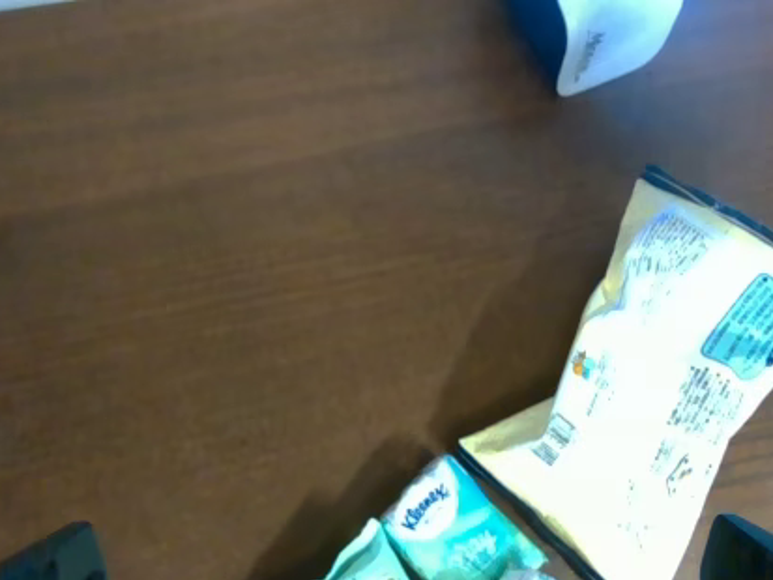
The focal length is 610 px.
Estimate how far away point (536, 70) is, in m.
0.422
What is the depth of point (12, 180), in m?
0.368
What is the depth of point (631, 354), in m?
0.325
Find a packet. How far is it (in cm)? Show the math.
Location: (715, 298)
Edge pixels: (551, 537), (748, 219)
Size in the image = sqrt((748 - 551)^2 + (537 - 219)^2) = 374 px
Actual size ≈ 20.3 cm
Distance from the camera = focal length * actual size / size in the image = 610 * 20.3 / 374 = 33.1 cm
